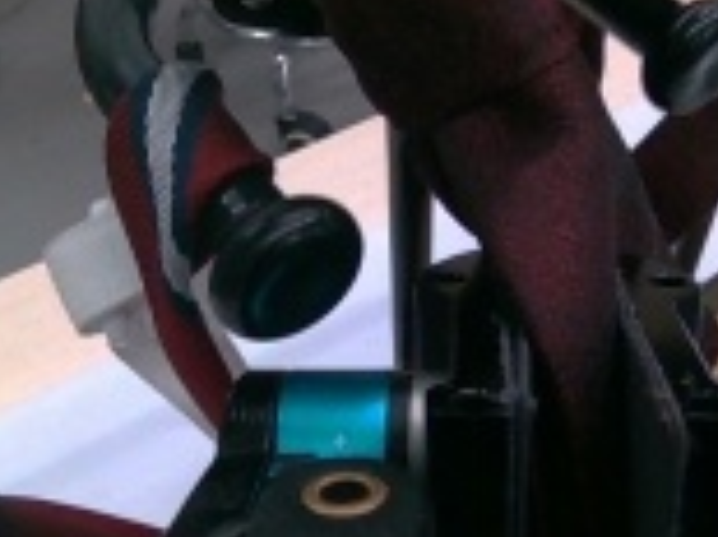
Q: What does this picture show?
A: A blurry close-up of dark red fabric bands around black knob-ended rods, with black parts and a shiny teal piece below and a pale surface behind.
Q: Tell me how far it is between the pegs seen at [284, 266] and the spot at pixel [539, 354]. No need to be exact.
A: approx. 26 mm
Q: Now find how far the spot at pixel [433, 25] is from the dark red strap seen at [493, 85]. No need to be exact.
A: approx. 7 mm
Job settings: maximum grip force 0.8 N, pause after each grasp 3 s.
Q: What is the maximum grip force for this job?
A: 0.8 N
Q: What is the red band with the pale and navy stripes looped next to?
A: A round black knob
